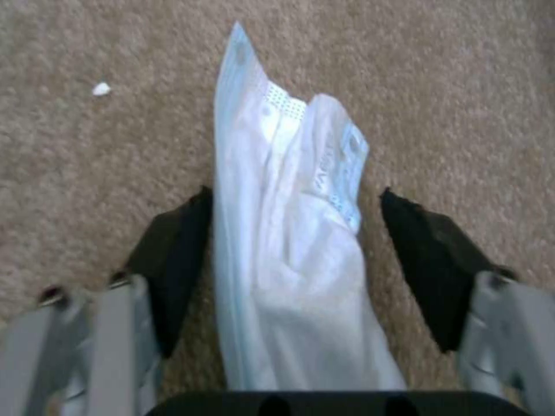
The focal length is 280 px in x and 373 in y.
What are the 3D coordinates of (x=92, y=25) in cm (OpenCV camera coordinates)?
(-9.8, -7.3, 14.8)

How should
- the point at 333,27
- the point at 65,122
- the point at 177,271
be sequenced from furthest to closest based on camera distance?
the point at 333,27, the point at 65,122, the point at 177,271

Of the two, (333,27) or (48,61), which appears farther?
(333,27)

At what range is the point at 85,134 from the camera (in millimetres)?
132

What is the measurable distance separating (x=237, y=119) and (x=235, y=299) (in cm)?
6.3

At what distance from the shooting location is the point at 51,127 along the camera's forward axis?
129 millimetres

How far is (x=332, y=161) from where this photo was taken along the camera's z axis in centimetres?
13.1

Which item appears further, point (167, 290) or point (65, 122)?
point (65, 122)

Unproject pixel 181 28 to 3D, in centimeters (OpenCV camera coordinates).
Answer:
(-5.4, -7.6, 15.8)

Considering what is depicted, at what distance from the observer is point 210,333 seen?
0.120 metres

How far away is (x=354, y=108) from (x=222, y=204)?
0.092 m

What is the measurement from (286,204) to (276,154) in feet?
0.067

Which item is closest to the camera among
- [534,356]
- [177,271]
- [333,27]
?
[534,356]

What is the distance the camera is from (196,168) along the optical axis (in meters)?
0.137

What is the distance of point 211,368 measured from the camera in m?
0.116

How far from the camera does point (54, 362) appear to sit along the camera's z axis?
0.067m

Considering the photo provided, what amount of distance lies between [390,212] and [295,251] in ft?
0.142

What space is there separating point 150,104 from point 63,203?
0.169 ft

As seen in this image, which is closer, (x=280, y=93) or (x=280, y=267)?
(x=280, y=267)

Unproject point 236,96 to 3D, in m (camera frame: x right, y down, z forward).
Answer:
(-0.020, -0.041, 0.136)

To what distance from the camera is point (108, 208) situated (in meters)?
0.124

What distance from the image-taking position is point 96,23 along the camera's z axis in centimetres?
14.9

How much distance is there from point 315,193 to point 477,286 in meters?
0.064
